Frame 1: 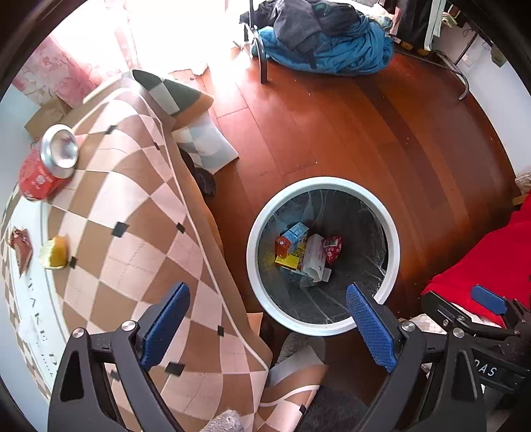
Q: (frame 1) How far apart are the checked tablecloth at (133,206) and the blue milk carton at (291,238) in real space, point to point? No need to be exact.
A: 37 centimeters
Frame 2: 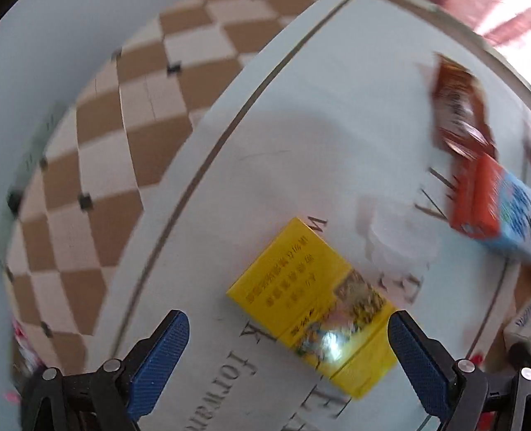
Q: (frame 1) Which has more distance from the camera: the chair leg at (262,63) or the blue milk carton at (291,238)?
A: the chair leg
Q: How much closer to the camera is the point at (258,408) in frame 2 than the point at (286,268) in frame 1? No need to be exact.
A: 35 centimeters
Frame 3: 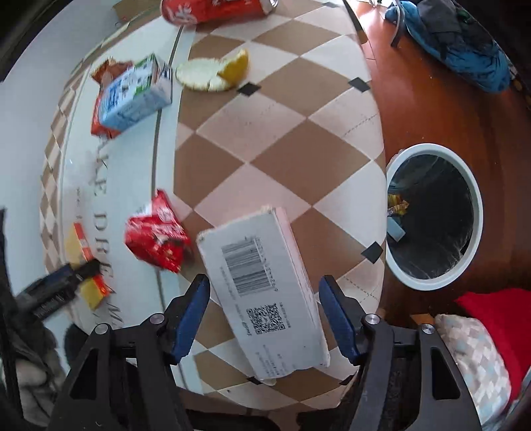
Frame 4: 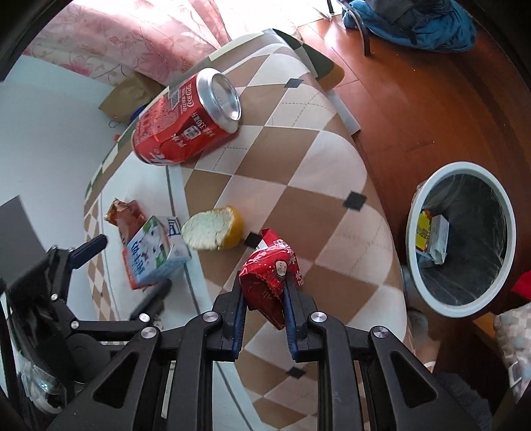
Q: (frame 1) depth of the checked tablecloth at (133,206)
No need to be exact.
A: 15 centimeters
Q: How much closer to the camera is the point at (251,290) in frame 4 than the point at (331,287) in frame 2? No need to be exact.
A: 5 centimeters
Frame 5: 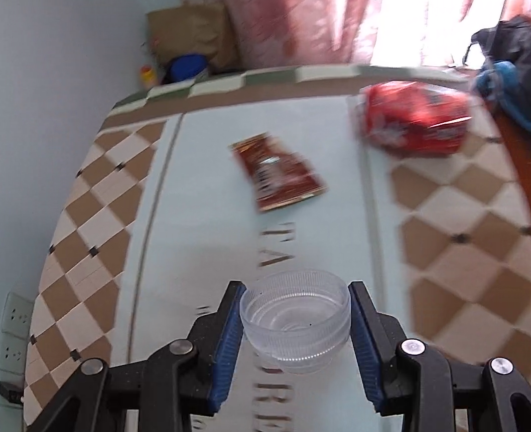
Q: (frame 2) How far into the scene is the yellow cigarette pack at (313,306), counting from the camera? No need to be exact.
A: 14 centimeters
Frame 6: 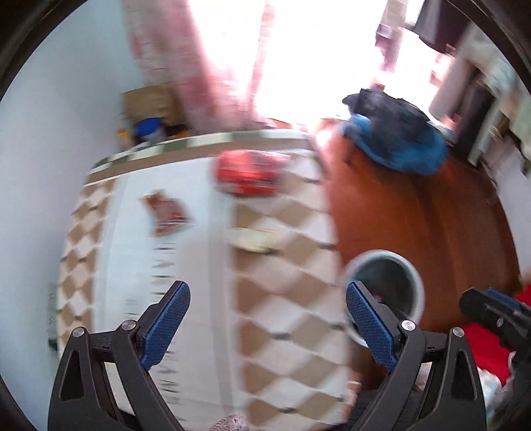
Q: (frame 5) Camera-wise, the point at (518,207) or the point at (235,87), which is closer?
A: the point at (518,207)
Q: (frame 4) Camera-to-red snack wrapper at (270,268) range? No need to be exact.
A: 10 centimeters
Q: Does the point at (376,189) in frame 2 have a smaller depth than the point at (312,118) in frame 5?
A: yes
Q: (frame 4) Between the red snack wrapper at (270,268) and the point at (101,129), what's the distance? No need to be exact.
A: 112 centimeters
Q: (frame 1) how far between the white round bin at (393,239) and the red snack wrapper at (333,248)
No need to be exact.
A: 18 centimeters
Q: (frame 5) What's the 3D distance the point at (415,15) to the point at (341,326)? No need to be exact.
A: 100 centimeters
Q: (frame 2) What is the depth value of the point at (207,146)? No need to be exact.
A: 19 centimeters
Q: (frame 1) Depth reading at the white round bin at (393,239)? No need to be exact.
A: 28 centimeters
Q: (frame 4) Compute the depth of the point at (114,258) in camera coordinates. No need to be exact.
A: 27 centimeters
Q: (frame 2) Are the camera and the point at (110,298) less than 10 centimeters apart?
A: no
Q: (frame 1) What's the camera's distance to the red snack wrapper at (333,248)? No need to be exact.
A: 46 centimeters
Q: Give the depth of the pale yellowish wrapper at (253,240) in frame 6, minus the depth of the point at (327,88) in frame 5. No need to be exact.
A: -6 centimeters
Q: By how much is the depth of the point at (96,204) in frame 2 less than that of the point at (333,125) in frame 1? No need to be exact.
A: 44 centimeters
